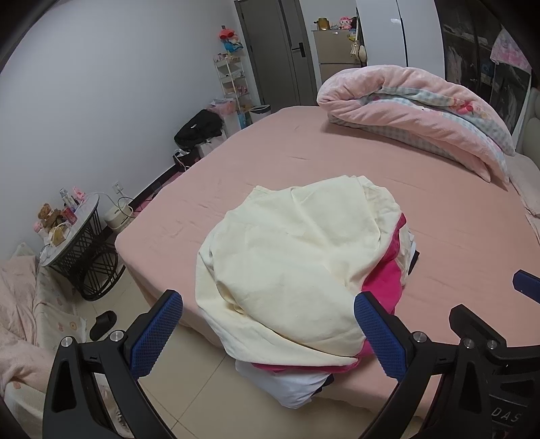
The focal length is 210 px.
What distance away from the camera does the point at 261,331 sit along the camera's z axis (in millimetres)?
199

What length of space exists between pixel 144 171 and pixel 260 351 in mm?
2000

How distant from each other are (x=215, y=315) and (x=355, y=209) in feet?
0.727

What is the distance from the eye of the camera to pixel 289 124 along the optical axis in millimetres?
1020

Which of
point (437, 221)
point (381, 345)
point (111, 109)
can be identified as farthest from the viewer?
point (111, 109)

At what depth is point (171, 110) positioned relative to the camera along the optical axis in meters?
1.672

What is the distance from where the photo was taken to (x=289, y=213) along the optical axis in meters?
0.304

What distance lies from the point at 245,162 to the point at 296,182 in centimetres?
25.7

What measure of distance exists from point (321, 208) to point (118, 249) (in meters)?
0.602

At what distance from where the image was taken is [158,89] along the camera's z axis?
143.8cm

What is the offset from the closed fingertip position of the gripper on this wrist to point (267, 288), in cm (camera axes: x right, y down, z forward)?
(0.0, 2.7, 8.8)

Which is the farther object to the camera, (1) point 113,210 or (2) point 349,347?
(1) point 113,210

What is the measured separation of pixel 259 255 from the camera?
25.3cm

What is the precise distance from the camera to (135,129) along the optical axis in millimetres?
1434

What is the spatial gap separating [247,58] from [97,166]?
2217 millimetres

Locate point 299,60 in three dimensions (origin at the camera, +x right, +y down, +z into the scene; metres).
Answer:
(0.379, -2.060, 1.860)

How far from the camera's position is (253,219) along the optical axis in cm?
30.1

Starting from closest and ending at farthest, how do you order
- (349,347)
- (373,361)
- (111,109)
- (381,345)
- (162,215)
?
(381,345) < (349,347) < (373,361) < (162,215) < (111,109)

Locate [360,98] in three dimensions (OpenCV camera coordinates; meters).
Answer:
(0.387, -0.554, 0.678)

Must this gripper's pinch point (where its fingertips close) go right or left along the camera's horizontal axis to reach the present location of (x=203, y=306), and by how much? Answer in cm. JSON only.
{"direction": "left", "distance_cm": 7.8}

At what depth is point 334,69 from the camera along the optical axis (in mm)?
1634

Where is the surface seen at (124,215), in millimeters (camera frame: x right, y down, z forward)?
(-998, -109, 1194)

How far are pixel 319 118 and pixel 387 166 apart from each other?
617 mm

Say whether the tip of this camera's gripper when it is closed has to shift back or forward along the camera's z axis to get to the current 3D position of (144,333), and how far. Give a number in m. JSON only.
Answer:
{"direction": "back", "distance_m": 0.063}

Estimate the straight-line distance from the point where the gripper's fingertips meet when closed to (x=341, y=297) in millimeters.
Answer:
113

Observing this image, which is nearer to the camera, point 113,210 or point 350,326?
point 350,326

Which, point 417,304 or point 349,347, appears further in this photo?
point 417,304
